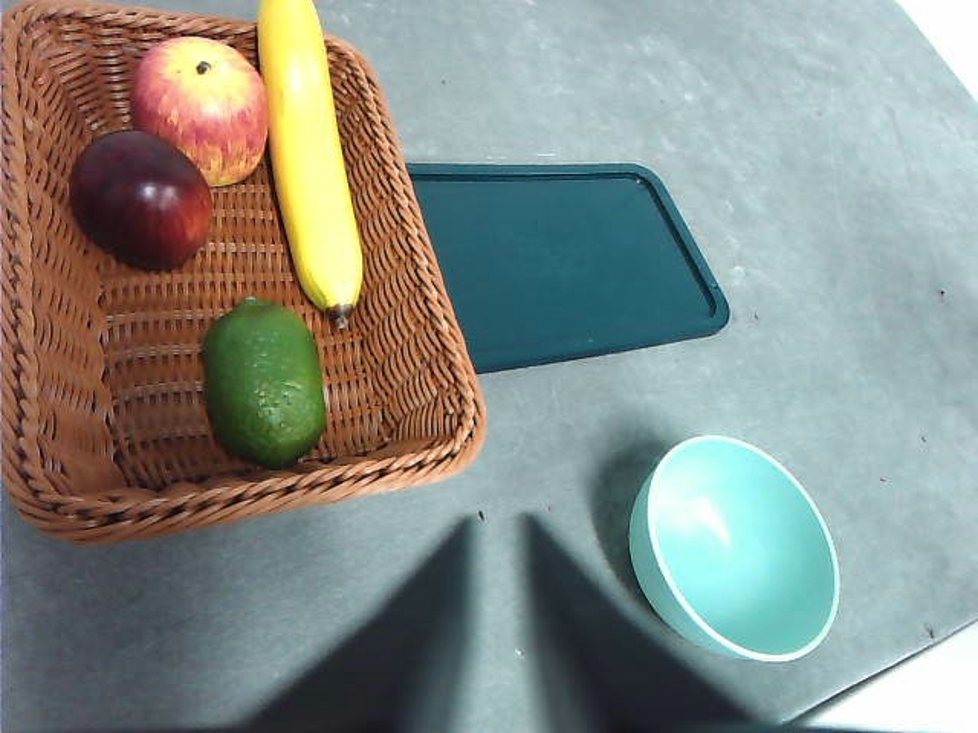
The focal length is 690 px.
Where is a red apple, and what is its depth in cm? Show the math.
Pixel: (202, 87)
Opposite edges: (174, 144), (244, 56)
Apparent size = sqrt((244 - 174)**2 + (144 - 56)**2) = 112 px
Physical size ~ 6.1 cm
Distance = focal length * physical size / apparent size = 690 * 6.1 / 112 = 37.6 cm
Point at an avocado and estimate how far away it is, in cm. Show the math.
Pixel: (266, 382)
Opposite edges: (205, 394), (321, 372)
Apparent size = sqrt((321 - 205)**2 + (394 - 372)**2) = 118 px
Physical size ~ 5.3 cm
Distance = focal length * physical size / apparent size = 690 * 5.3 / 118 = 31.0 cm
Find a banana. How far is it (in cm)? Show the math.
Pixel: (309, 151)
Opposite edges: (272, 165), (343, 152)
Apparent size = sqrt((343 - 272)**2 + (165 - 152)**2) = 72 px
Physical size ~ 4.0 cm
Distance = focal length * physical size / apparent size = 690 * 4.0 / 72 = 38.3 cm
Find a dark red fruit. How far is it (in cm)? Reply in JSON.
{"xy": [141, 199], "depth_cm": 32.4}
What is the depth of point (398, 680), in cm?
7.3
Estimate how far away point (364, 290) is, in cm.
39.8
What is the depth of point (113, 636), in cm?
29.2
